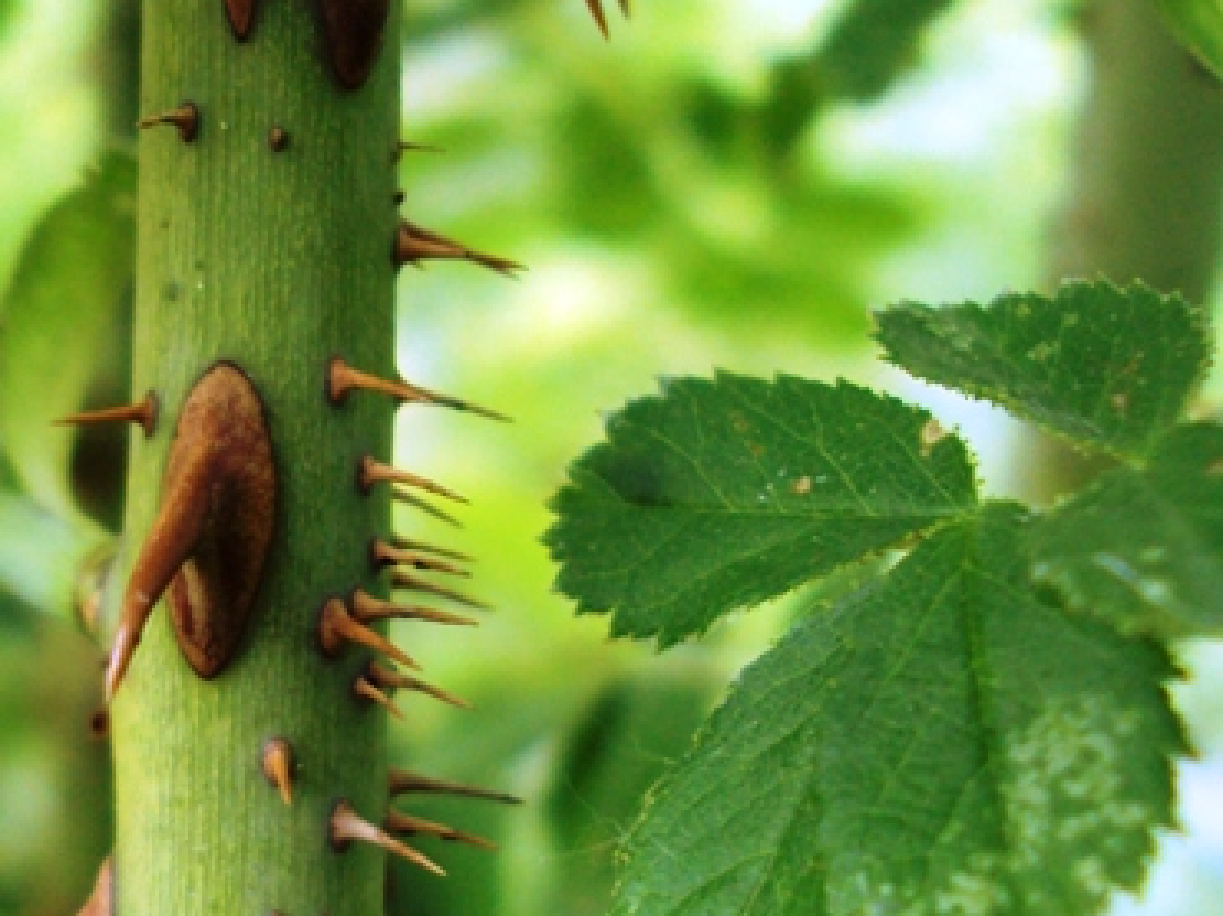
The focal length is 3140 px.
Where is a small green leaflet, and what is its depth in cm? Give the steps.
Pixel: (745, 497)
Edge pixels: (550, 547), (956, 441)
Size in pixels = sqrt((956 - 550)**2 + (547 - 441)**2) = 420 px
Physical size ~ 1.4 cm
Distance from the camera = focal length * physical size / size in pixels = 3140 * 1.4 / 420 = 10.5 cm
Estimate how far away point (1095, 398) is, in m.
0.095
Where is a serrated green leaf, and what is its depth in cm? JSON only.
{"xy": [989, 755], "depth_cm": 9.0}
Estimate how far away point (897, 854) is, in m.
0.090
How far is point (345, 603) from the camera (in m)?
0.099
